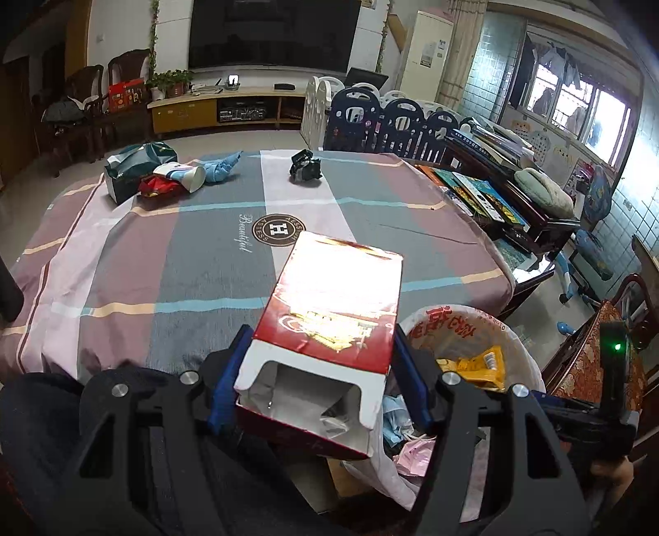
The surface at (265, 161) has a depth from the camera of 56.0 cm.
When the surface at (334, 62) and the surface at (506, 150) are compared by distance to the camera, the closer is the surface at (506, 150).
The surface at (187, 161) is at a depth of 52.7 cm.
